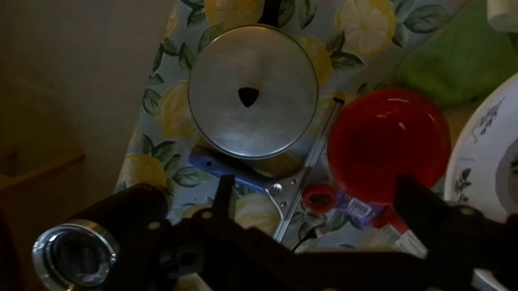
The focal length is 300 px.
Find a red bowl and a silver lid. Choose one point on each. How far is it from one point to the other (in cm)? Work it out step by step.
Red bowl: pixel (388, 146), depth ≈ 40.6 cm
Silver lid: pixel (259, 125), depth ≈ 31.8 cm
Offset across the image ≈ 17.8 cm
Depth offset = 40.6 − 31.8 = 8.8 cm
Straight-line distance = √(offset across the image² + depth offset²) = √(17.8² + 8.8²) = 19.9 cm
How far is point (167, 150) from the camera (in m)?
0.454
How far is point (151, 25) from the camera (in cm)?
116.9
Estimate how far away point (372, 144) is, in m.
0.407
